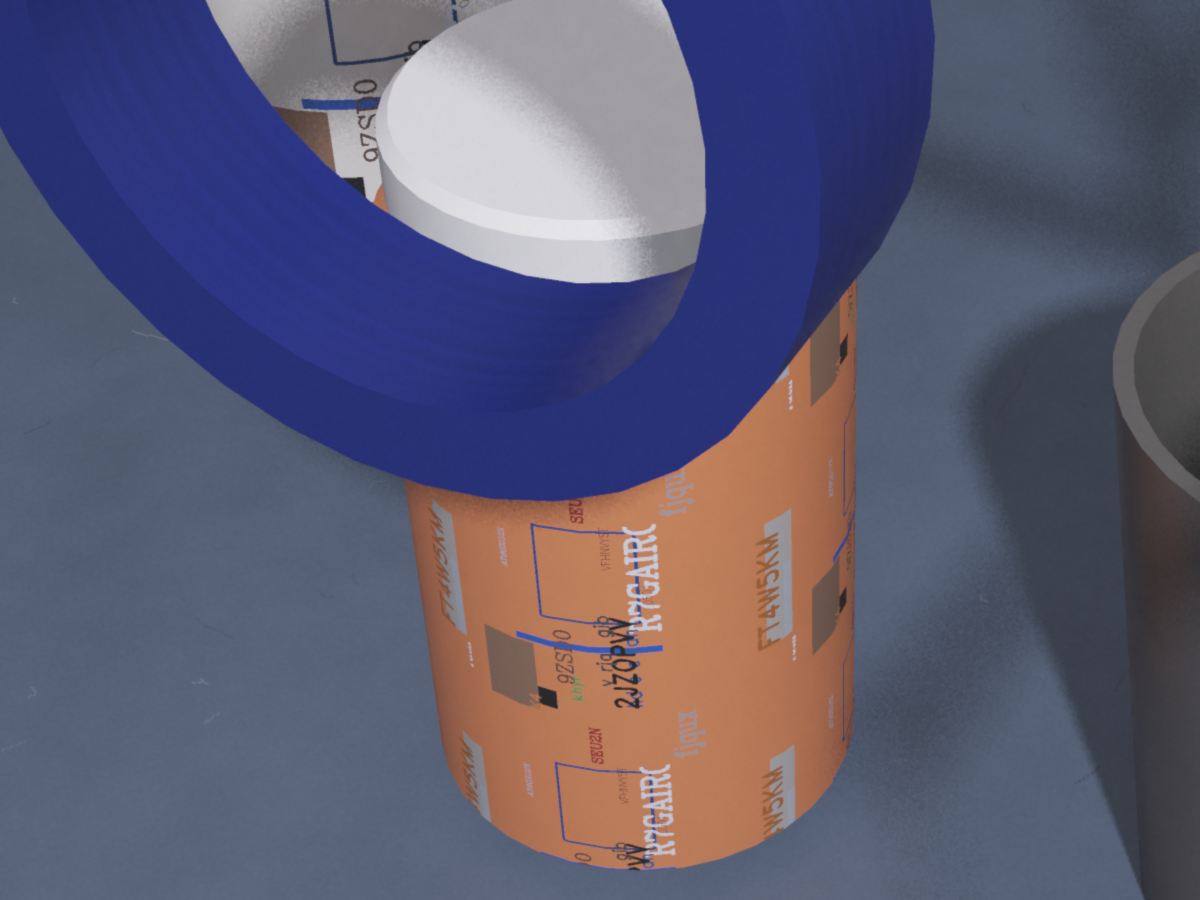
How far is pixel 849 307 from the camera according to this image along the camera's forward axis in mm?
390

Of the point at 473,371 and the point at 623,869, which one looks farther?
the point at 623,869

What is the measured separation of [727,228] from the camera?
0.732 ft

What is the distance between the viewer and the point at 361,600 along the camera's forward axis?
50.0 cm

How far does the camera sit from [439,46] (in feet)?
1.287

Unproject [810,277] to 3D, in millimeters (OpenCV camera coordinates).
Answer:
(18, -15, 222)

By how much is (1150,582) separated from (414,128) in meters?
0.127

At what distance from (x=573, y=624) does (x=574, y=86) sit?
0.084 metres

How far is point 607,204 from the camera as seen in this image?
14.05 inches

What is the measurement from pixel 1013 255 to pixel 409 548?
160 millimetres

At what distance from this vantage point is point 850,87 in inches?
8.51

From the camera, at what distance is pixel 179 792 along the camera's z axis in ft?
1.520

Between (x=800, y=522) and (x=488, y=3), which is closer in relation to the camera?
(x=800, y=522)

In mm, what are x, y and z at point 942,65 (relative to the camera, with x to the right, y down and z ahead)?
(86, -97, 638)

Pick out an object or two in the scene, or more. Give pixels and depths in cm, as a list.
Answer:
- jar (668, 592): 39.3 cm

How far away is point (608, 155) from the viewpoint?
36.6 centimetres

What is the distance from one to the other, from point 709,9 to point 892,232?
379 mm

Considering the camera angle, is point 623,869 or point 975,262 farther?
point 975,262
